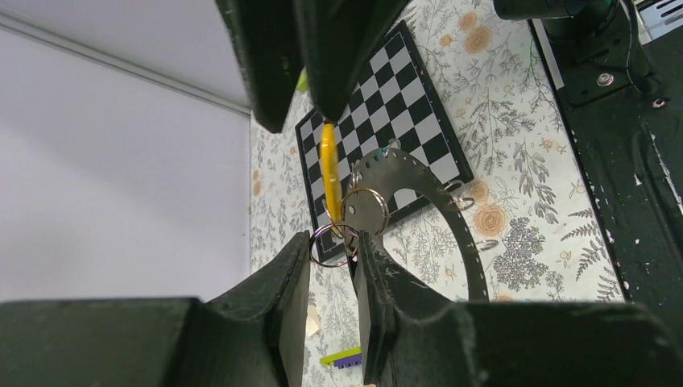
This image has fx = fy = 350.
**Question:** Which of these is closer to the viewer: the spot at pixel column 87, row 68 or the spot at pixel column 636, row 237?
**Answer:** the spot at pixel column 636, row 237

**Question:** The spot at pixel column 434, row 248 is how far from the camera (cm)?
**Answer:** 48.7 cm

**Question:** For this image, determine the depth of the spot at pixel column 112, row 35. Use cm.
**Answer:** 73.2 cm

